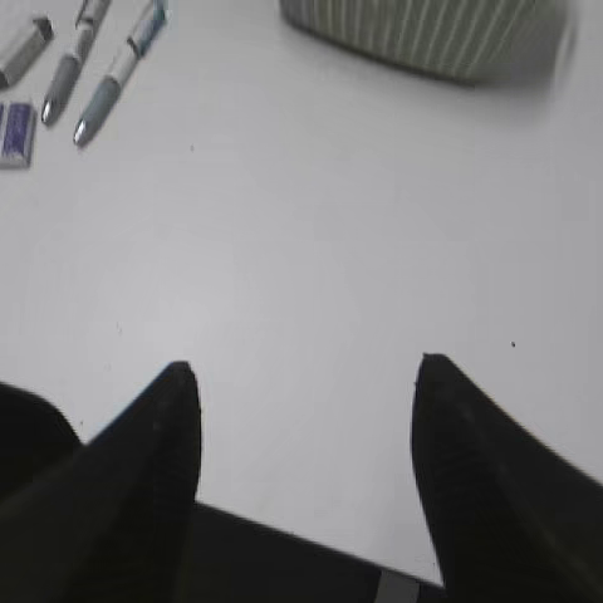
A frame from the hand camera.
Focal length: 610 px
Relative to the fingertips, the closer of the pen holder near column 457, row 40 and the white-and-grey pen near column 153, row 18 is the pen holder.
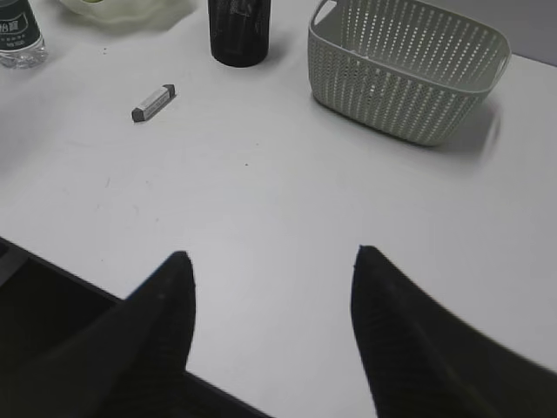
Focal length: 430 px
Relative to the fingertips, the closer of the eraser and the basket near column 370, row 73 is the basket.
